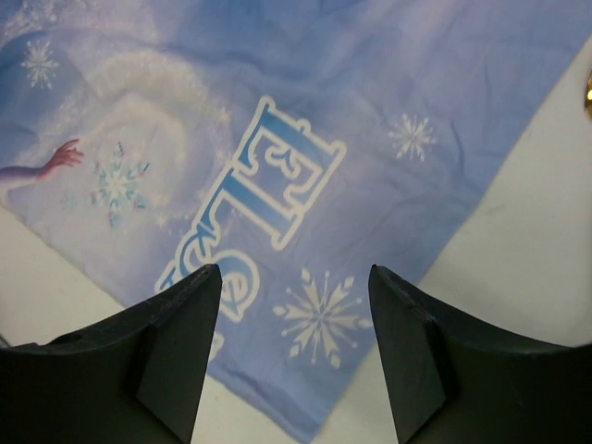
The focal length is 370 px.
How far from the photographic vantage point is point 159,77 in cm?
30.6

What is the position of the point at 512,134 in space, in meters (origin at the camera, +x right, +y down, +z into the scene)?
(0.153, -0.060, 0.251)

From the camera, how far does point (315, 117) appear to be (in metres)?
0.278

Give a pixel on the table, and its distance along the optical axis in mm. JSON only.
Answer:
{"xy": [518, 232], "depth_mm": 253}

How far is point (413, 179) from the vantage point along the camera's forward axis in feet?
0.868

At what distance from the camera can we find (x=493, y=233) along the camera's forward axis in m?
0.256

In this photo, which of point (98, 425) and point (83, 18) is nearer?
point (98, 425)

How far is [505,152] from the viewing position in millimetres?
252

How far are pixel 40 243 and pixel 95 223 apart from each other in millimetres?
69

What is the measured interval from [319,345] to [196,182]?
0.163 meters

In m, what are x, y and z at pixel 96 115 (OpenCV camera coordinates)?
(-0.175, -0.094, 0.322)

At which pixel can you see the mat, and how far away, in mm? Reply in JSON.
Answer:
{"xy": [278, 111], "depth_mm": 284}

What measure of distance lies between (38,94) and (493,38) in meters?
0.388

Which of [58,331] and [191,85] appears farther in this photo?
[58,331]

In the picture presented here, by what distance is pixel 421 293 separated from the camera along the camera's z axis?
0.352ft

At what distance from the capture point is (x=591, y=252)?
0.243 meters

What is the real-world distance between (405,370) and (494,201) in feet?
0.660

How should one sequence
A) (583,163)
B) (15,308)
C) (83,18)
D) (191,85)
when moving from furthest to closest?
(15,308) → (83,18) → (191,85) → (583,163)

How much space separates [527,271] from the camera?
25.2 cm
